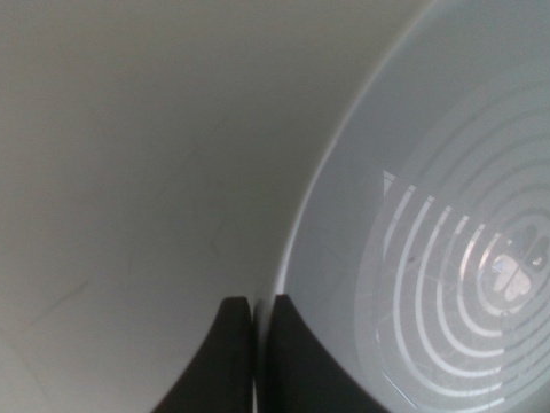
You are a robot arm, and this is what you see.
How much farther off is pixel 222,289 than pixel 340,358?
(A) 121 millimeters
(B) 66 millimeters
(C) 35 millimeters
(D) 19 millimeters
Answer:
(C)
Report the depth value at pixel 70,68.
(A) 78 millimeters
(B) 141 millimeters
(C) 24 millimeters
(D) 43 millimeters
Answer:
(B)
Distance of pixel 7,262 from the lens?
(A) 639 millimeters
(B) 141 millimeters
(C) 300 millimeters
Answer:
(B)
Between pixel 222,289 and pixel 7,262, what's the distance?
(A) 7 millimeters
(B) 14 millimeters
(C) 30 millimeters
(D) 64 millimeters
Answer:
(D)
